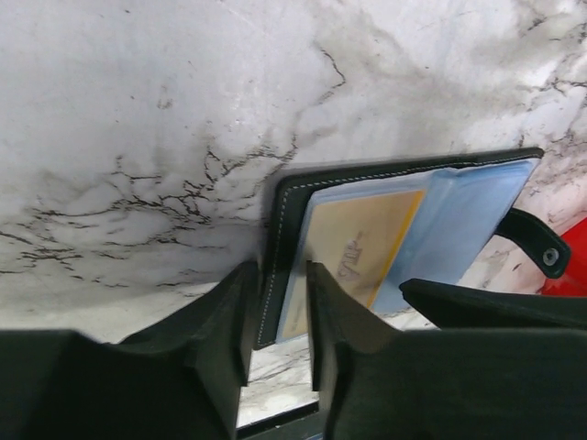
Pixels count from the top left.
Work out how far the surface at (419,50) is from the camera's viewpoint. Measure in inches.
The surface at (419,50) lies at roughly 4.6 in from the camera.
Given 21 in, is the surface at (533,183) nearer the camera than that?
yes
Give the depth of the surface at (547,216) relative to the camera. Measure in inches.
The surface at (547,216) lies at roughly 10.3 in from the camera.
